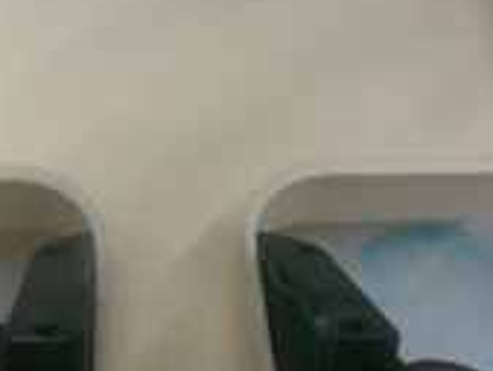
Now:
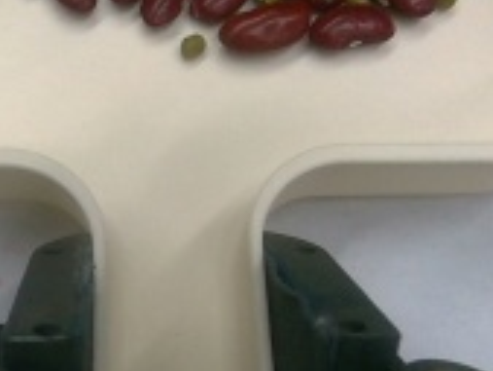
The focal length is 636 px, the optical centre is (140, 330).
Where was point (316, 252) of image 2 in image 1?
on the gripper
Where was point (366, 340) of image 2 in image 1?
on the gripper
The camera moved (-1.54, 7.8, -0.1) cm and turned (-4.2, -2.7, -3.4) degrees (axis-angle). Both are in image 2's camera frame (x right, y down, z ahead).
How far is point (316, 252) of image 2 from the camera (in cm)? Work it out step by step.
In image 1: it moves with the camera, so can't triangulate
Depth by eye: about 8.7 cm
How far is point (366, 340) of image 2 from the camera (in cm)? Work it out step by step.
In image 1: it moves with the camera, so can't triangulate
Depth by eye: about 6.3 cm
